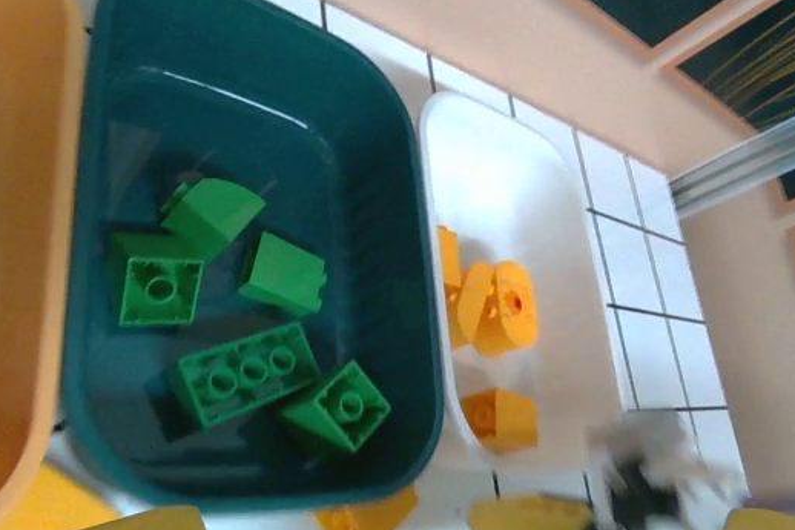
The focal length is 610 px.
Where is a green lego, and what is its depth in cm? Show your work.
Position in the image: (220, 383)
Edges: (178, 398), (308, 348)
Span in pixels = sqrt((308 - 178)^2 + (398 - 348)^2) = 139 px
True span: about 6.6 cm
Depth = focal length * true span / span in pixels = 610 * 6.6 / 139 = 29.0 cm
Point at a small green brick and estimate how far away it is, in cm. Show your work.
Position in the image: (336, 417)
Edges: (301, 444), (374, 386)
Span in pixels = sqrt((374 - 301)^2 + (444 - 386)^2) = 93 px
True span: about 4.6 cm
Depth = focal length * true span / span in pixels = 610 * 4.6 / 93 = 30.2 cm
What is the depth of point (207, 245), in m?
0.290
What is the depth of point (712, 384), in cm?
67.1
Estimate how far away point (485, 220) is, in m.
0.474
